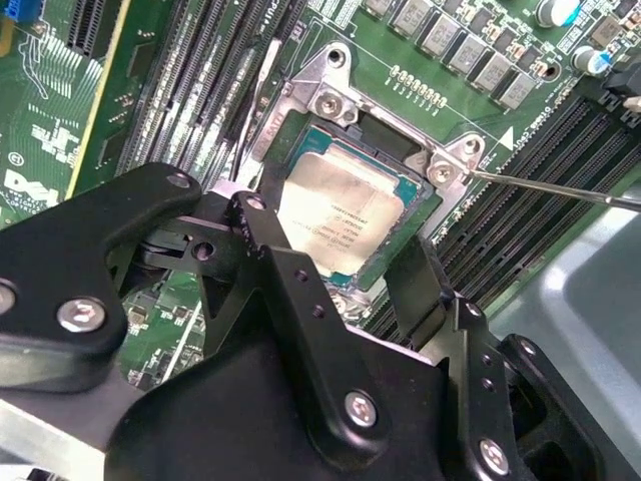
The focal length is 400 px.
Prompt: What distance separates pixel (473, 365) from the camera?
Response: approx. 3.5 in

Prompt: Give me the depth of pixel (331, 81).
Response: approx. 5.0 in

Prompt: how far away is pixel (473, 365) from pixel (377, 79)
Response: approx. 3.6 in

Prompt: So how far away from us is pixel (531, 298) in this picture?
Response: approx. 6.7 in

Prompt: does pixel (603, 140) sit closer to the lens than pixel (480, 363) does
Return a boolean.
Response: false

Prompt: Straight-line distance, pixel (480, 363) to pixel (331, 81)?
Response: approx. 3.7 in

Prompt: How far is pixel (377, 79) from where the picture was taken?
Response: approx. 5.1 in

